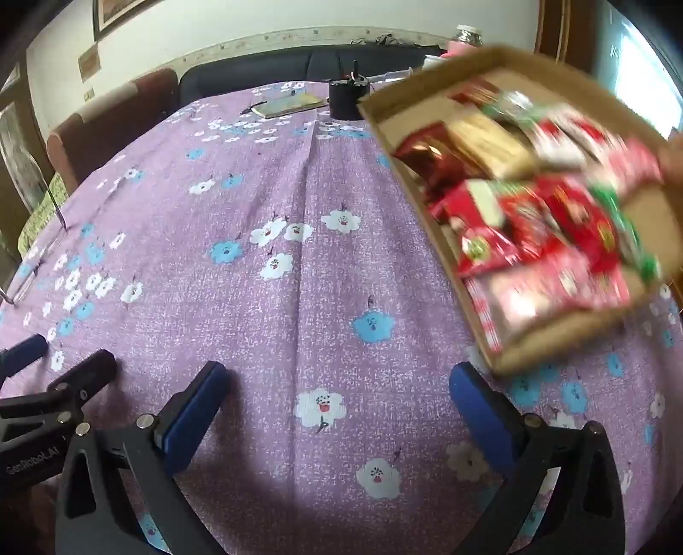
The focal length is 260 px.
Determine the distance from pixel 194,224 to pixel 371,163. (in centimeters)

About 15.9 centimeters, straight-line.

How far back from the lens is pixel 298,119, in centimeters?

Somewhere near 30.9 centimeters.

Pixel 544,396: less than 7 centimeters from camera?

no

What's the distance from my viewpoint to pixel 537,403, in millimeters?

It's 96 millimeters away.

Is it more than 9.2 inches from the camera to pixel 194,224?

no

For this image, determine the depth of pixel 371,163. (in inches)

That's 8.5 inches.

